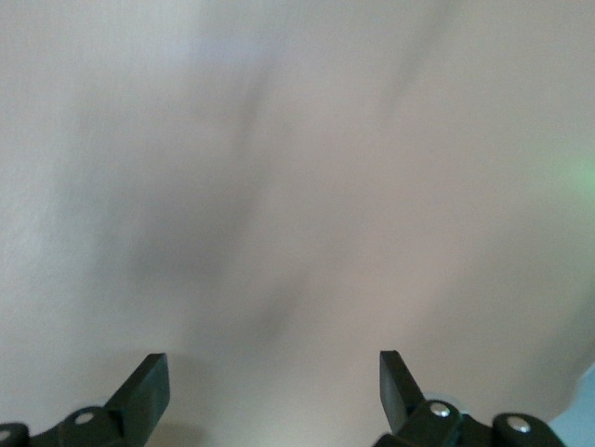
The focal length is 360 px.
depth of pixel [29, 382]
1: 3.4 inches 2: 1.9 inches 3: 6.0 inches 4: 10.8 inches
4
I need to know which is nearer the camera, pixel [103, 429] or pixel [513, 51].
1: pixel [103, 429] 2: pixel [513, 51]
1
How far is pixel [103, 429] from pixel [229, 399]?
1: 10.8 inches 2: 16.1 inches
1
